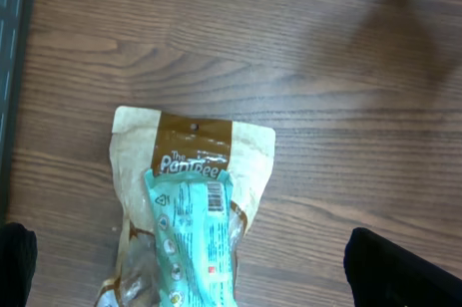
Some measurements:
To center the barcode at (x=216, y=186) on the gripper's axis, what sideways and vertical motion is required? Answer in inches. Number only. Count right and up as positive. (1.0, -3.7)
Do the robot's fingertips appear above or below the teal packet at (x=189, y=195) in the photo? below
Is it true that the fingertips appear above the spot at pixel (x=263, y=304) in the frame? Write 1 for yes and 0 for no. 1
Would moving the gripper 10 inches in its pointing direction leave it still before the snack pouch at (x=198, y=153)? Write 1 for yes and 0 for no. 0
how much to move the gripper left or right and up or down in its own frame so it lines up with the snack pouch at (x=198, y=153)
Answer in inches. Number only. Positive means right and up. (0.4, -3.0)
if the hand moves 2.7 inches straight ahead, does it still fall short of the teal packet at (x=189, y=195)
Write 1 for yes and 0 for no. 1
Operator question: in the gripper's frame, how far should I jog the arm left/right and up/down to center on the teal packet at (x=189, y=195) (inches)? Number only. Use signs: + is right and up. (0.1, -3.7)
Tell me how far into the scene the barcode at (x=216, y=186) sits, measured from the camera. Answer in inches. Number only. 10.8
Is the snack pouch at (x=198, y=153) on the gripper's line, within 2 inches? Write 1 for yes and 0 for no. 0
